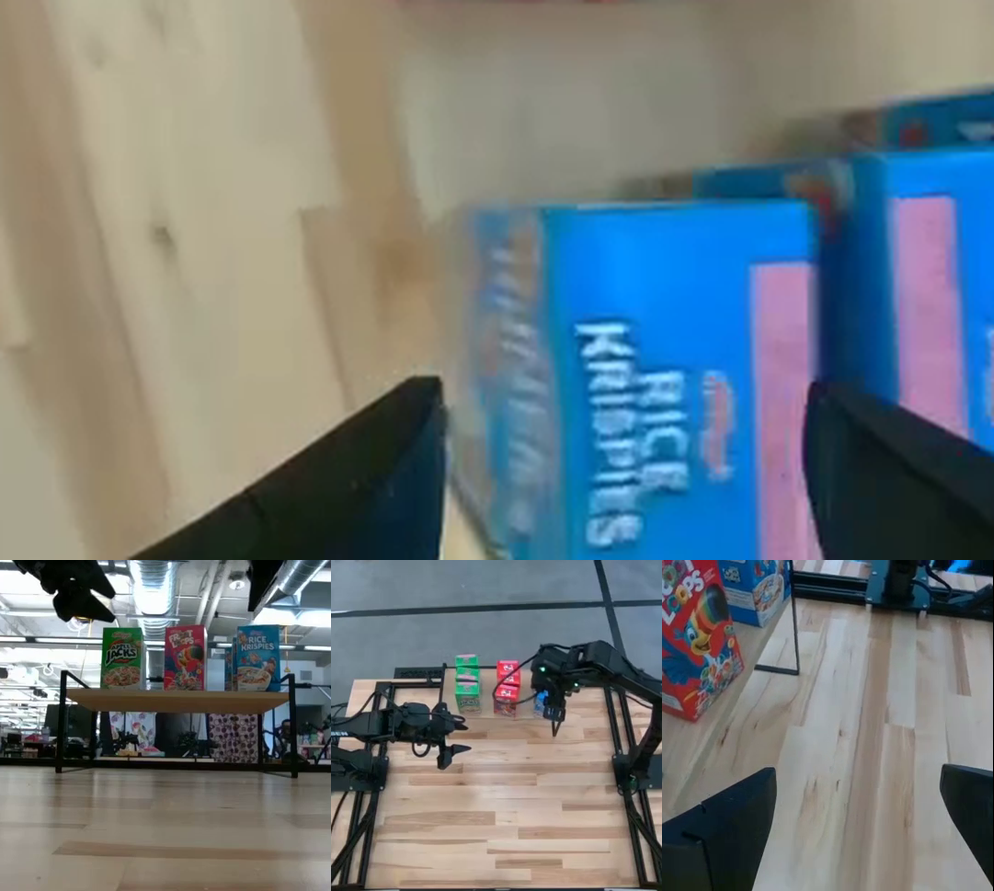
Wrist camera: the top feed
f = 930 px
lateral move to align with the blue boxes near (963, 314): right: 2 inches
range to the blue boxes near (963, 314): 6 inches
